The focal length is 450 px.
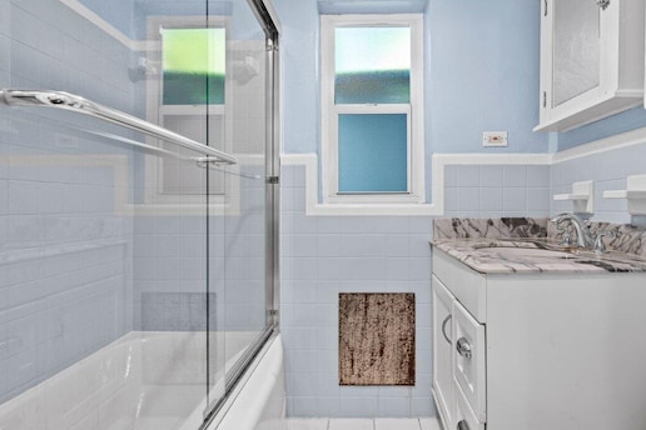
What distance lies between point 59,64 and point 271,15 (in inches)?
53.0

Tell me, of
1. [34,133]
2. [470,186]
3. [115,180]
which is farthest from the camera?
[470,186]

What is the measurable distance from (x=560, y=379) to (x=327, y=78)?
68.6 inches

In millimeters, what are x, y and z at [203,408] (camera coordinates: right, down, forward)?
(-327, 532, 1254)

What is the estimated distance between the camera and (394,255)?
2.19 m

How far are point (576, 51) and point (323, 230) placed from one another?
1.33 metres

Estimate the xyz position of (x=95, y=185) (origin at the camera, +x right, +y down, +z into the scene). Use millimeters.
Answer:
(-484, -63, 989)

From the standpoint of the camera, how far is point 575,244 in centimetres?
175

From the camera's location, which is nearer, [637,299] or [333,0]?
[637,299]

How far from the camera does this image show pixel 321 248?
2220mm

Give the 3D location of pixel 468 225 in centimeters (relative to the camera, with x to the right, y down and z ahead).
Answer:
(72, 5, 218)

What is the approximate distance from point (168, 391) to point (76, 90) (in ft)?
2.52

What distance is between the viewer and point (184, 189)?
1.28 m

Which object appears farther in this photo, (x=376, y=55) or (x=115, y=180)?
(x=376, y=55)

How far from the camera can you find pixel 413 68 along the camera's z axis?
2337mm

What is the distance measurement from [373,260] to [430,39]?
3.73ft

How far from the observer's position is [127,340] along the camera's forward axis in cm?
115

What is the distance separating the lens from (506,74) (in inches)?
85.9

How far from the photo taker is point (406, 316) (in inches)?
86.4

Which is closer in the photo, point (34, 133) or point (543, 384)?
point (34, 133)

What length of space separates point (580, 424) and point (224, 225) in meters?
1.24

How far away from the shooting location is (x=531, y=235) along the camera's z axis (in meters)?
2.16

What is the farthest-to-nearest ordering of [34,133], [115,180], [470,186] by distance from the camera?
[470,186] → [115,180] → [34,133]
